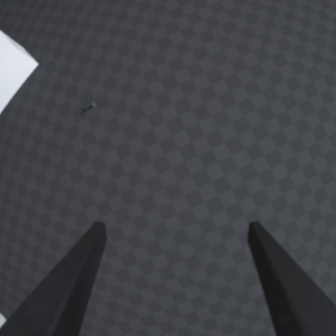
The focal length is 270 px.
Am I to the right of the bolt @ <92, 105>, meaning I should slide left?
yes
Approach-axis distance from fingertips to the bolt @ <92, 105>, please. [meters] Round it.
0.18 m
